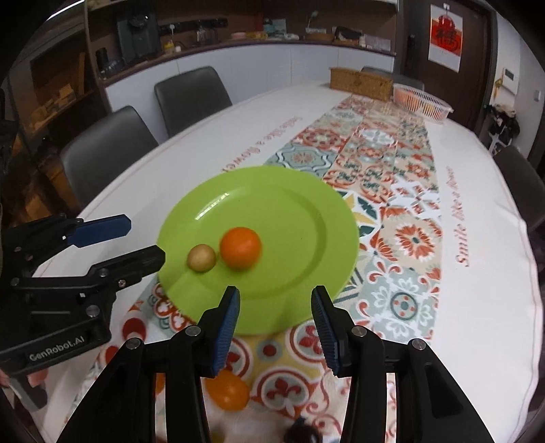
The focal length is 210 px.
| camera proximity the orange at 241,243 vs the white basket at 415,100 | The orange. |
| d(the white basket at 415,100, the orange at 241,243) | 32 inches. |
